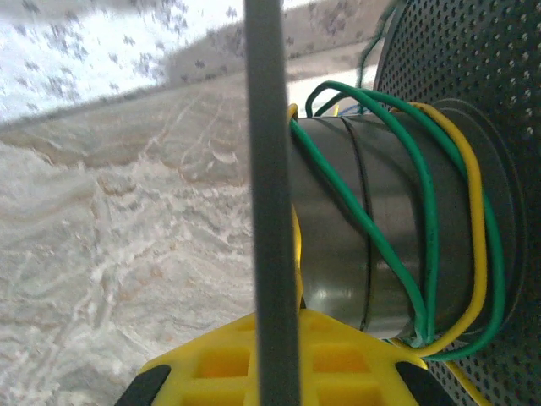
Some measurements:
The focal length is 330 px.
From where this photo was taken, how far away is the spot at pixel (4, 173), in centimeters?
That's 43.6 cm.
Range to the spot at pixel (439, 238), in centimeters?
That's 8.6 cm.
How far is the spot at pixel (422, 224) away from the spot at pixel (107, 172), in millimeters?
Roughly 415 mm.
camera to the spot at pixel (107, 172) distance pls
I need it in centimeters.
The spot at pixel (107, 172) sits about 41.6 cm away.
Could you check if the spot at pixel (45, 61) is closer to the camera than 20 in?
Yes.
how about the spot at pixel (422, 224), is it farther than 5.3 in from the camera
No.
